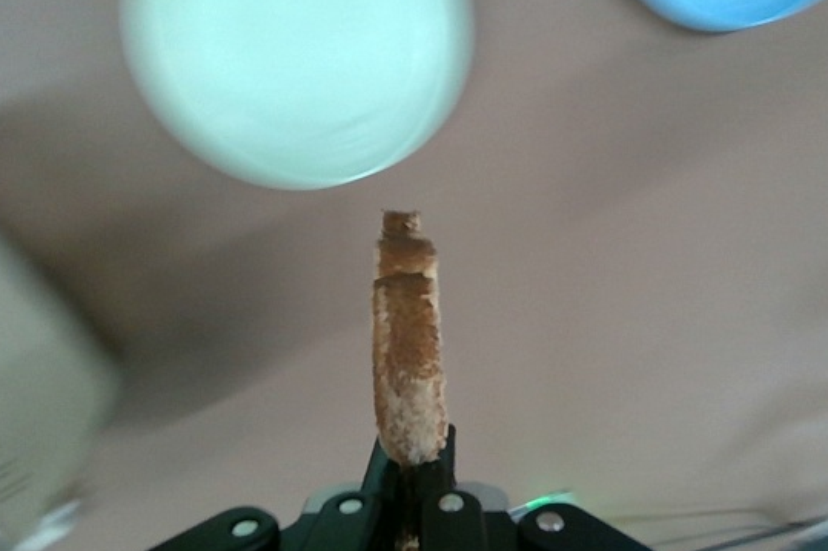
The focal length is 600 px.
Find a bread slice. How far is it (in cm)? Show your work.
Pixel: (407, 350)
Edge pixels: (373, 341), (440, 336)
Apparent span = sqrt((440 - 373)^2 + (341 - 336)^2) = 67 px
Real span: about 1.7 cm
Distance = focal length * real span / apparent span = 600 * 1.7 / 67 = 15.2 cm
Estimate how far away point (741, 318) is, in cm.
55.6
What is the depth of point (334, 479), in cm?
56.9
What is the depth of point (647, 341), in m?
0.551
